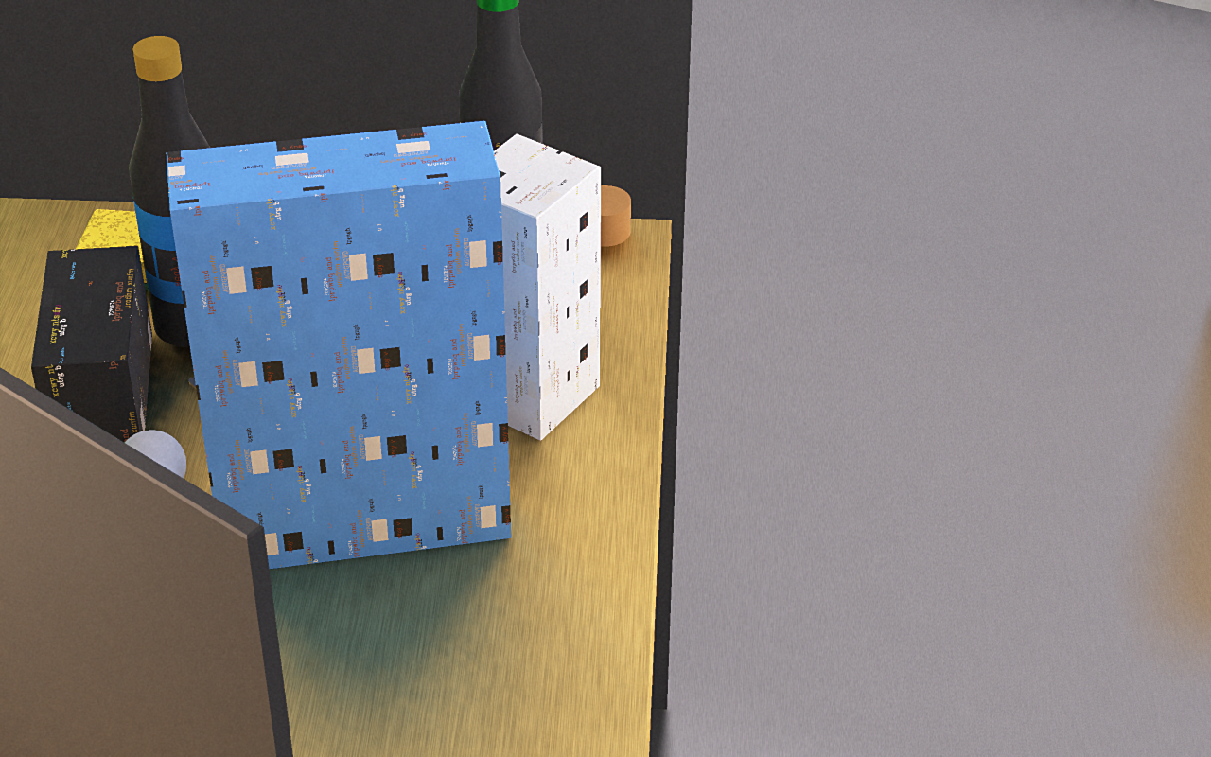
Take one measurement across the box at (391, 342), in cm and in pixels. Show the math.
Physical size ≈ 18.5 cm
Edges: (192, 363), (504, 331)
Size in the image = √((504 - 192)² + (363 - 331)²) = 314 px
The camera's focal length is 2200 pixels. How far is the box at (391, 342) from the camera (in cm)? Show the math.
Depth = focal length × physical size / size in the image = 2200 × 18.5 / 314 = 129.6 cm
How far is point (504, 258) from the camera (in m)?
1.425
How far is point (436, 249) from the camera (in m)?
1.274
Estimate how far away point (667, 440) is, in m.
2.299
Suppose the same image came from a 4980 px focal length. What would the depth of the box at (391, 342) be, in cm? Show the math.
Depth = focal length × physical size / size in the image = 4980 × 18.5 / 314 = 293.4 cm
